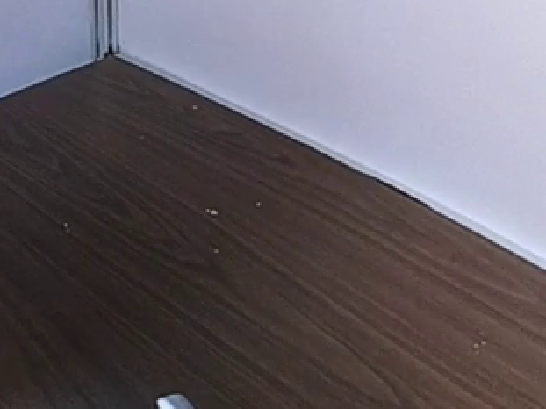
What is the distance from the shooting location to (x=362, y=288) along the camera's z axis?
518 mm

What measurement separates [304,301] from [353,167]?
224 mm

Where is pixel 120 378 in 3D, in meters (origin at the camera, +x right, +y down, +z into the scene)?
(-0.109, 0.126, 0.409)

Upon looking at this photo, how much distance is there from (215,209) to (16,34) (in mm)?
417

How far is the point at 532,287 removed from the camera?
547 mm

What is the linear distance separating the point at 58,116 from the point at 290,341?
16.38 inches

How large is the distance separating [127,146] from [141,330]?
0.27 m

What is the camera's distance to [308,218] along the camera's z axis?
587 millimetres

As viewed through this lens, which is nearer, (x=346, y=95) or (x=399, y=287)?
(x=399, y=287)

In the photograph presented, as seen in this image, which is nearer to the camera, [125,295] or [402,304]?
[125,295]

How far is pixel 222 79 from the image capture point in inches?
31.04

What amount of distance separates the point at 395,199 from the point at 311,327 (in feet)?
0.71

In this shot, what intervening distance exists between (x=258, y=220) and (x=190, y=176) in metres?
0.10

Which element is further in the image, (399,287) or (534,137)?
(534,137)

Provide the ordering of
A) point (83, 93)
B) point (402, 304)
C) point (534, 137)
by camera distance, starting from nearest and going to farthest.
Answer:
point (402, 304)
point (534, 137)
point (83, 93)

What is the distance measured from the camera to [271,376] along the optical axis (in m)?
0.43

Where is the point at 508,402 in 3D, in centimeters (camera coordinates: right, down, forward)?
(18.9, 15.5, 43.2)

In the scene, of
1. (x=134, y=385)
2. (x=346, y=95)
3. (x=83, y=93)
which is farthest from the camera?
(x=83, y=93)

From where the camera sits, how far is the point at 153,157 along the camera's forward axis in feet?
2.10

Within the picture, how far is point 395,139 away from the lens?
664 millimetres

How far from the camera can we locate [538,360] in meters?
0.47

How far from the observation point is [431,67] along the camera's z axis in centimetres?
60.3

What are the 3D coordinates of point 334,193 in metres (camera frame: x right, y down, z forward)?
(0.065, -0.011, 0.628)
